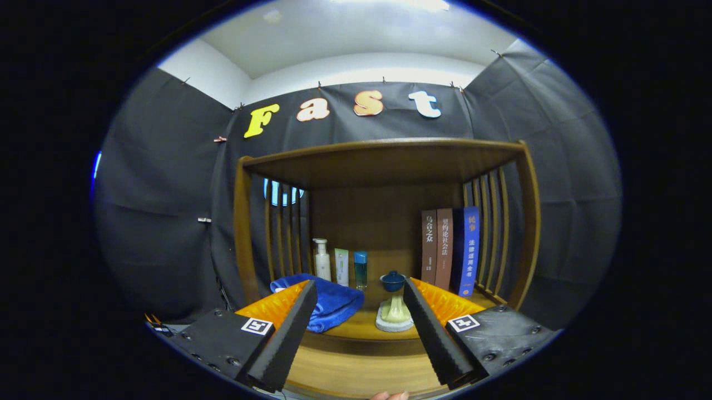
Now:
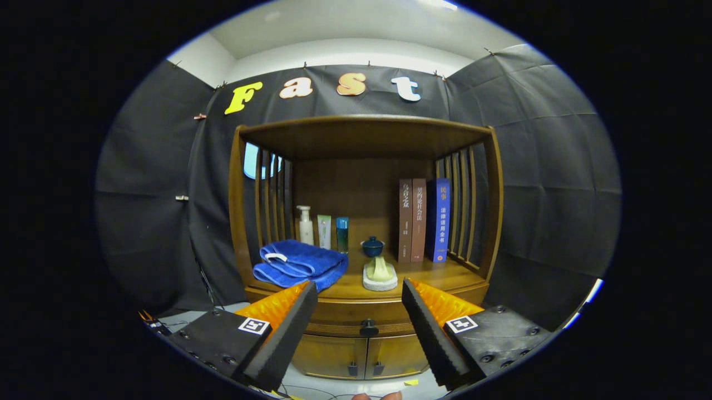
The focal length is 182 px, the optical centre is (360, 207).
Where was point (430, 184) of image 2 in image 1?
[457, 212]
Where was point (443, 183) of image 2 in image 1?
[471, 212]
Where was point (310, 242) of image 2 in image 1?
[326, 276]
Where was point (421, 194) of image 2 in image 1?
[447, 226]
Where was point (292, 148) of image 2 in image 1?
[306, 177]
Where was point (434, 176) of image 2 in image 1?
[461, 202]
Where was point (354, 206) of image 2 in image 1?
[375, 240]
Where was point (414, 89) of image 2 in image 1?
[433, 104]
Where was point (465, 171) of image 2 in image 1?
[495, 195]
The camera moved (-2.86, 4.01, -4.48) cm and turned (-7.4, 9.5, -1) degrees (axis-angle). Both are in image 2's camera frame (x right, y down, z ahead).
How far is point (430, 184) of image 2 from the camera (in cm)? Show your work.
Match in image 1: (457, 212)
Lens distortion: too large to triangulate
Depth ≈ 49.0 cm
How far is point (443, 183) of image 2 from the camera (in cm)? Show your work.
Match in image 1: (471, 212)
Lens distortion: too large to triangulate
Depth ≈ 45.4 cm
